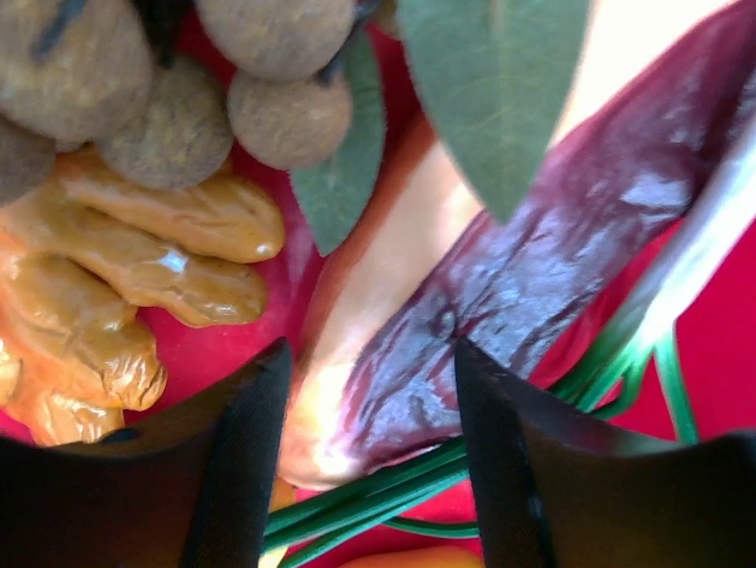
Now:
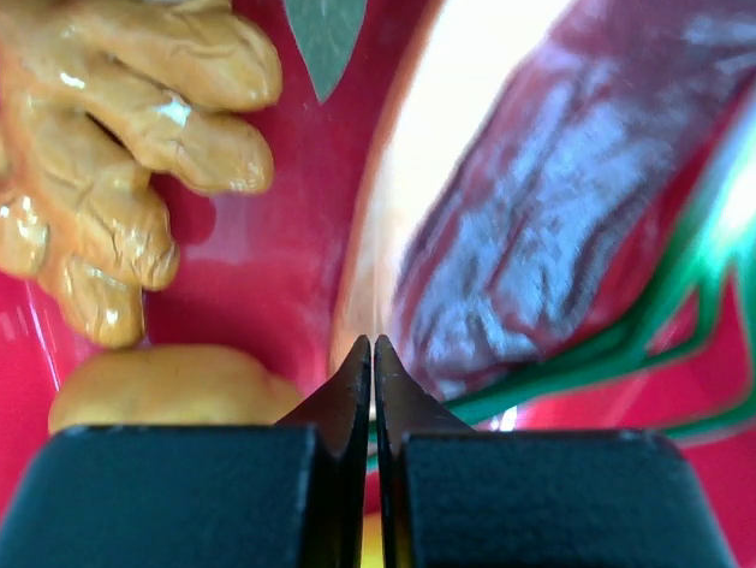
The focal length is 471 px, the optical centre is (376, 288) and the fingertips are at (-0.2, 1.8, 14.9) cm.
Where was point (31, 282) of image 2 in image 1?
out of view
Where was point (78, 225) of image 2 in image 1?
[64, 367]
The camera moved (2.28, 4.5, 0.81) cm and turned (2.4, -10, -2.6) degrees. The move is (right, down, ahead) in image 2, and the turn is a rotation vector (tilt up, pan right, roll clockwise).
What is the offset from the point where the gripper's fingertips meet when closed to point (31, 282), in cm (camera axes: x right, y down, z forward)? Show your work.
Same point in image 1: out of view, so can't triangulate
Estimated depth: about 18.4 cm
Right of the camera: about -13.7 cm
Down from the camera: about -0.3 cm
From the fingertips = (right, down, depth) - fingertips = (-13.7, -0.3, 18.4) - (-0.2, 1.8, 14.9) = (-13.5, -2.1, 3.5) cm
If I closed now, would that point be between the fingertips? no
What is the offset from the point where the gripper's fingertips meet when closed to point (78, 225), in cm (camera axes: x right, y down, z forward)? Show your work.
Same point in image 1: (64, 367)
Lens distortion: small
With the camera's turn undone = (64, 367) rotated by (-2.4, 10, 2.6) degrees = (166, 368)
Disparity in y = 368 - 225 = 143 px
Pixels from centre = 368 - 288 = 80 px
Depth = (focal length * move down - pixels from centre * move ahead) / disparity = (471 * 4.5 - 80 * 0.81) / 143 = (2119.5 - 64.8) / 143 = 2054.7 / 143 = 14.4 cm
Right of the camera = (x - centre x) * depth / focal length = (78 - 376) * 14.4 / 471 = -9.1 cm
Down from the camera = (y - centre y) * depth / focal length = (225 - 288) * 14.4 / 471 = -1.9 cm
From the fingertips = (right, down, depth) - fingertips = (-9.1, -1.9, 14.4) - (-0.2, 1.8, 14.9) = (-8.9, -3.7, -0.5) cm
If I closed now, would that point be between the fingertips? no
